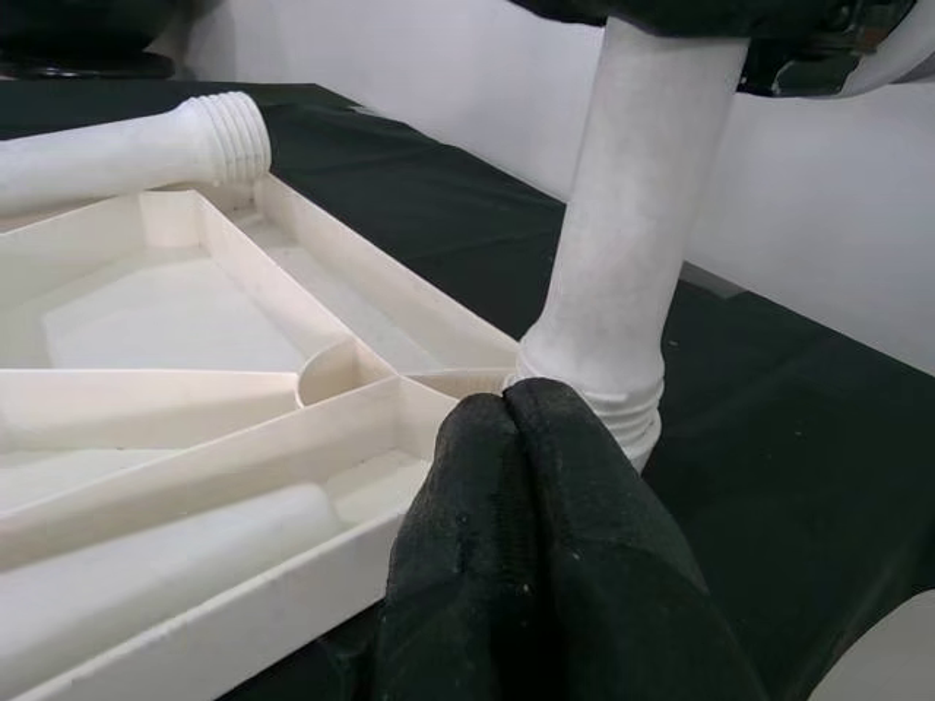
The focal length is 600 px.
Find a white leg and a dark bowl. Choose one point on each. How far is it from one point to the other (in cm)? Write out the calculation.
White leg: pixel (663, 91), depth ~ 15.5 cm
Dark bowl: pixel (50, 28), depth ~ 85.1 cm
Offset across the image ~ 76.8 cm
Depth offset = 85.1 - 15.5 = 69.6 cm
Distance = sqrt(offset across the image**2 + depth offset**2) = sqrt(76.8**2 + 69.6**2) = 103.6 cm
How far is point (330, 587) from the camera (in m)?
0.166
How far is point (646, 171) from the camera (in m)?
0.167
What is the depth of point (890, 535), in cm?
24.2
